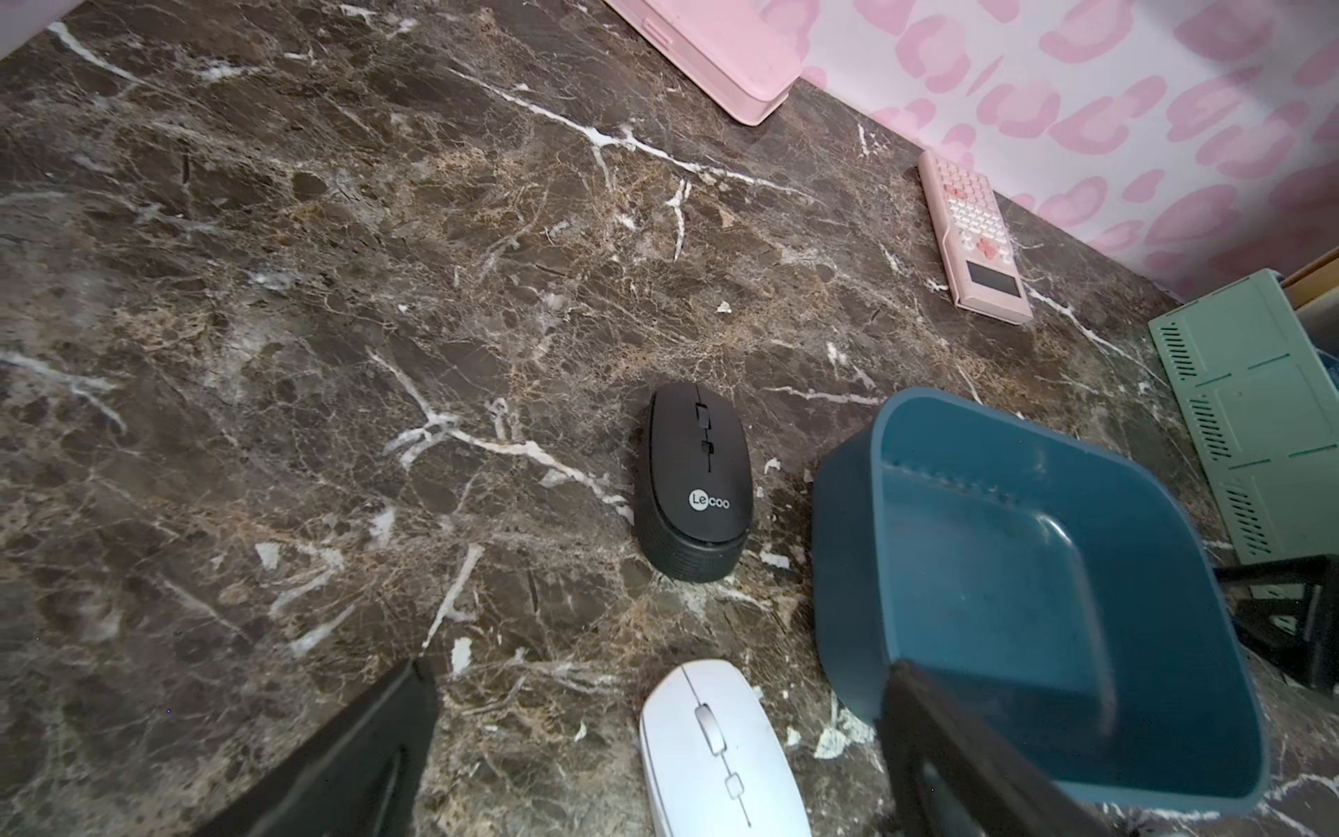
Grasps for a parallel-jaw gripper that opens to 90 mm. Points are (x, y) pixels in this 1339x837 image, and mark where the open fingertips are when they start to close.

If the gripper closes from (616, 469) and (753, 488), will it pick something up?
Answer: Yes

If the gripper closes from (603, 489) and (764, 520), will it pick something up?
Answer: Yes

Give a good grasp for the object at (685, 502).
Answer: [[614, 442], [758, 482]]

